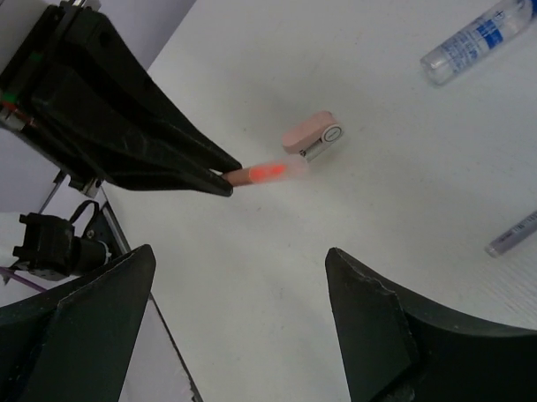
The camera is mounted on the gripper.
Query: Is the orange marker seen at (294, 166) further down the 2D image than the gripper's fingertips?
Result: No.
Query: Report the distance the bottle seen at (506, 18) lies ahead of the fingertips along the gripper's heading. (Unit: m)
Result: 0.250
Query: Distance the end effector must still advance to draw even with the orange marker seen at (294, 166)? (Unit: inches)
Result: 2.3
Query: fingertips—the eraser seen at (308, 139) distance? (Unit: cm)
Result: 26.3
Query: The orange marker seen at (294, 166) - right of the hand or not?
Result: Yes.
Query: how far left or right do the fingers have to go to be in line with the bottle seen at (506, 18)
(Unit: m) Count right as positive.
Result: +0.230
